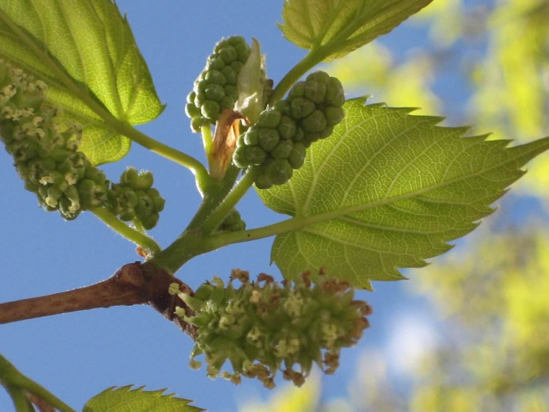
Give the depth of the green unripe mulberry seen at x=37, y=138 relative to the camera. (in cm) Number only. 19
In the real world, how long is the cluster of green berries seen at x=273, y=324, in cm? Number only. 2
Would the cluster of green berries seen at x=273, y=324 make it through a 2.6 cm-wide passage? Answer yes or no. yes
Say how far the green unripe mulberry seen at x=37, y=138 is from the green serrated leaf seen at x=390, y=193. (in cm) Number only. 5
